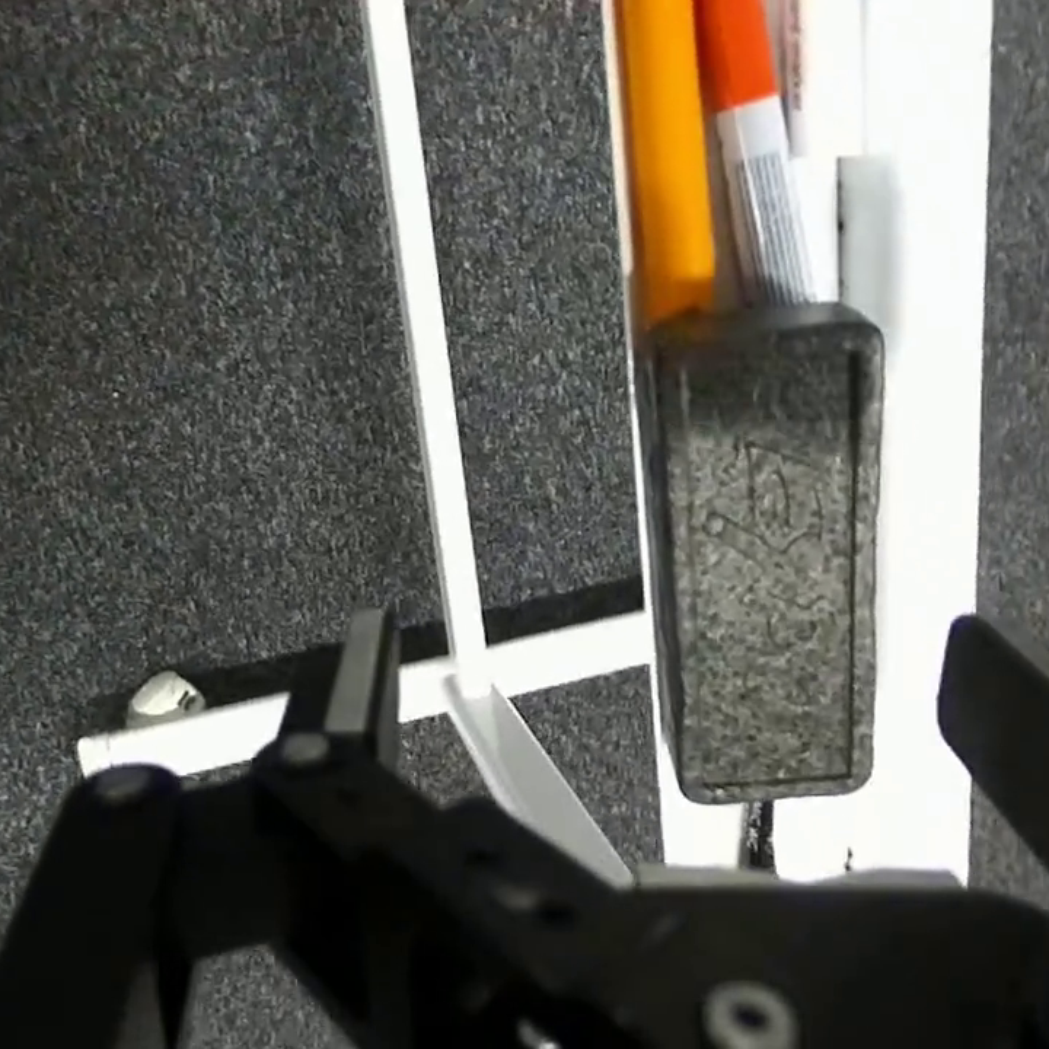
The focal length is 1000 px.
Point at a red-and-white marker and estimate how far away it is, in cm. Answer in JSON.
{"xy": [762, 175], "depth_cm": 24.9}
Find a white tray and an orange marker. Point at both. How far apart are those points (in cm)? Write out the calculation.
White tray: at (928, 512), depth ≈ 27.4 cm
Orange marker: at (666, 146), depth ≈ 23.6 cm
Difference in the image plane ≈ 11.7 cm
Depth difference = 27.4 - 23.6 = 3.8 cm
Total distance = sqrt(difference in the image plane^2 + depth difference^2) = sqrt(11.7^2 + 3.8^2) = 12.3 cm
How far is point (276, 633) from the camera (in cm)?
106.4
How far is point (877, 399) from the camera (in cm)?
22.3
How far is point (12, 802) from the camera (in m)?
1.036
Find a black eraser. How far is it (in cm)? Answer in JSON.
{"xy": [769, 563], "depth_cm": 23.7}
